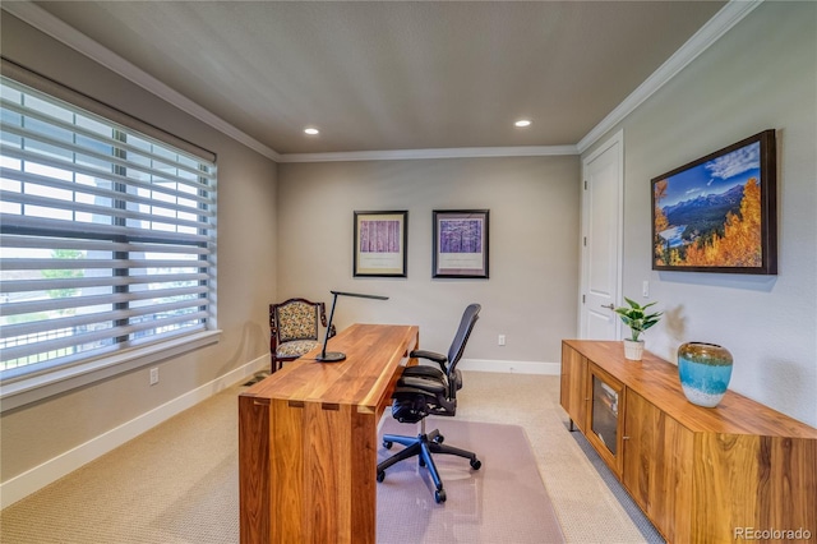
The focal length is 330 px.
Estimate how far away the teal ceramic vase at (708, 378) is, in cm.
142.0
